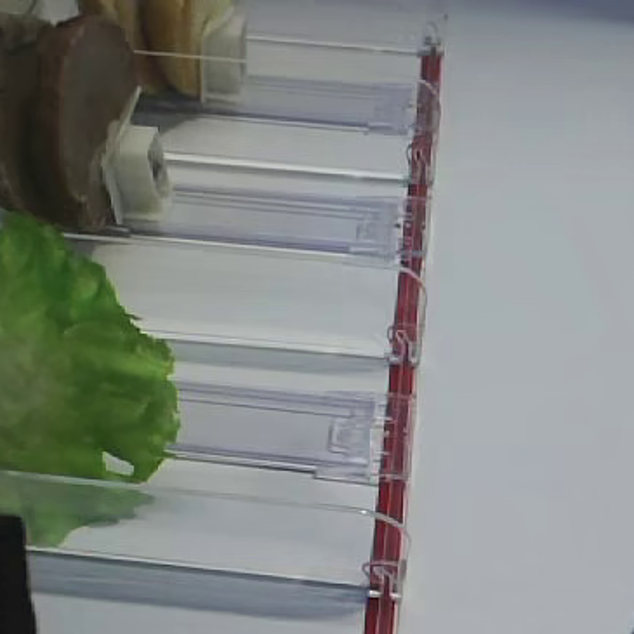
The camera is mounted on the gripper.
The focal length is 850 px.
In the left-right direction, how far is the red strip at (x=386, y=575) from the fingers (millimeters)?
16 millimeters to the right.
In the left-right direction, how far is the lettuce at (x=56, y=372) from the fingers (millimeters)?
94 millimeters to the left.
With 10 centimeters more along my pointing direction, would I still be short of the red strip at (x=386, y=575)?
Yes.
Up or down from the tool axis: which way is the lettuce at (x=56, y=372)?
Down.
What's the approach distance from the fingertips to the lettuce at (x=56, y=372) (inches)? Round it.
6 inches.
